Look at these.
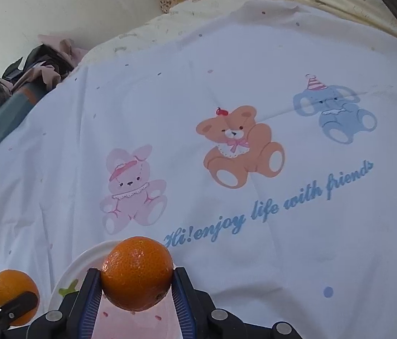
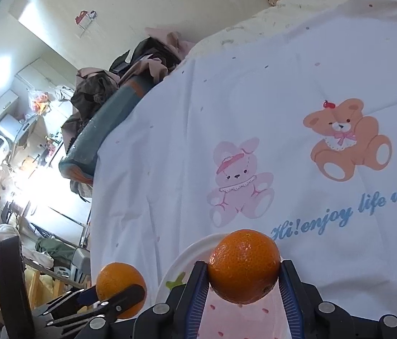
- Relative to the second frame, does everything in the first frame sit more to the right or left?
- Left.
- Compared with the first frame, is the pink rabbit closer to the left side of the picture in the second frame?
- No.
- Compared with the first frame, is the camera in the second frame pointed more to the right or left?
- Left.
